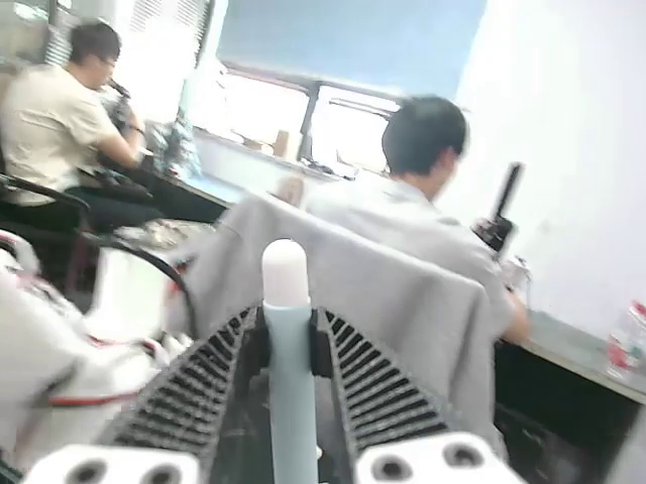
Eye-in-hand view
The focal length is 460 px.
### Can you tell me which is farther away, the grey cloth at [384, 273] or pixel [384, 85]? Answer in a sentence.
Between the grey cloth at [384, 273] and pixel [384, 85], the greater distance from the camera belongs to pixel [384, 85].

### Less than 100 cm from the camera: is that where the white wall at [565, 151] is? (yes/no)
no

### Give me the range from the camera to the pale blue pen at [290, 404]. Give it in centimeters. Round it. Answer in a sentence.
The estimated depth of the pale blue pen at [290, 404] from the camera is 13 cm.

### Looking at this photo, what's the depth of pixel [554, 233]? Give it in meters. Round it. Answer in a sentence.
Pixel [554, 233] is at a depth of 2.17 m.

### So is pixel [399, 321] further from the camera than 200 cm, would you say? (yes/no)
no

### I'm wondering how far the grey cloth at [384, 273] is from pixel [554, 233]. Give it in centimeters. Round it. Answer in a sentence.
The distance from pixel [554, 233] to the grey cloth at [384, 273] is 173 cm.

